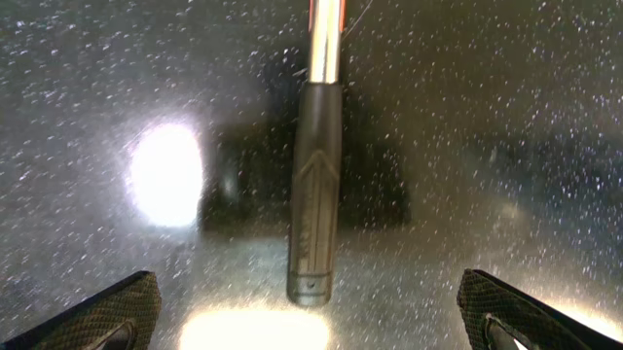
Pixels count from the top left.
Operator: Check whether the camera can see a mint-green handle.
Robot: no
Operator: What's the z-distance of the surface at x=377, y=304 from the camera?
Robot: approximately 13.3 cm
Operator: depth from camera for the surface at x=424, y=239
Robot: approximately 12.6 cm
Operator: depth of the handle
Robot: approximately 10.9 cm
